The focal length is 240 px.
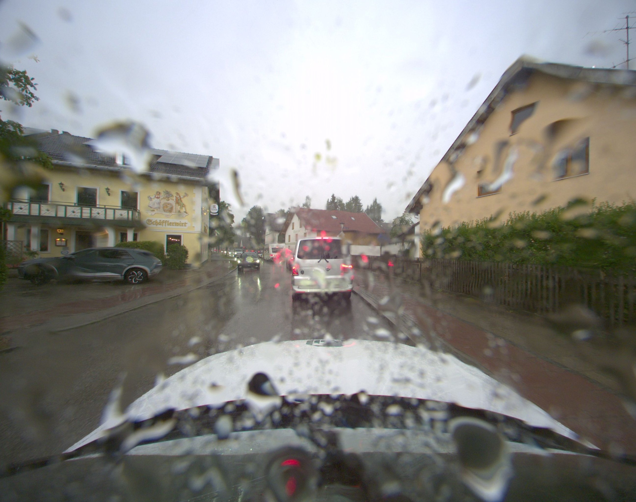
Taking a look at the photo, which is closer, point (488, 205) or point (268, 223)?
point (488, 205)

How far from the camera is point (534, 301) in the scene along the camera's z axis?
4.90 m

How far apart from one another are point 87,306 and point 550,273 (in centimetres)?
1145

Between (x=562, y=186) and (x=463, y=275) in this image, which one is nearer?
(x=463, y=275)

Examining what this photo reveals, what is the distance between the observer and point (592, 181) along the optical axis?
7613 mm

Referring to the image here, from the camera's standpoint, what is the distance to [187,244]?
18.3 metres

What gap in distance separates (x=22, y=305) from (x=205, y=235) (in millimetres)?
17245

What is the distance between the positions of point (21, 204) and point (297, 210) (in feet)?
105

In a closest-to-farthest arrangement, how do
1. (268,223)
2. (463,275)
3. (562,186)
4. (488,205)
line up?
(463,275) → (562,186) → (488,205) → (268,223)

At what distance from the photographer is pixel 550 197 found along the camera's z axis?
8.60 metres

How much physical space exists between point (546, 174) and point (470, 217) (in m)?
3.14

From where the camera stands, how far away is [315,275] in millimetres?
6733

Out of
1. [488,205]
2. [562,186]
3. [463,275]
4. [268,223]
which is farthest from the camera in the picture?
[268,223]

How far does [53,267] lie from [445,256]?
14975 millimetres

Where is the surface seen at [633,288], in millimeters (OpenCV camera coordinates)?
(4604, 572, 3519)

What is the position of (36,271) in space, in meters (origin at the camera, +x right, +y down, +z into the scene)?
(-11.27, 0.84, 9.37)

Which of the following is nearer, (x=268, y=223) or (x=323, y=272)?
(x=323, y=272)

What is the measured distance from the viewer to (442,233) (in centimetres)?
819

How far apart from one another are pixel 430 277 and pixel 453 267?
5.26ft

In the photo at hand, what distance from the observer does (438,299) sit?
8.08 m

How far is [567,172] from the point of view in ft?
27.0

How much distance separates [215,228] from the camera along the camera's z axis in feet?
111

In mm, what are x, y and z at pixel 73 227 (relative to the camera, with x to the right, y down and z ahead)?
(-16402, -1410, 15676)
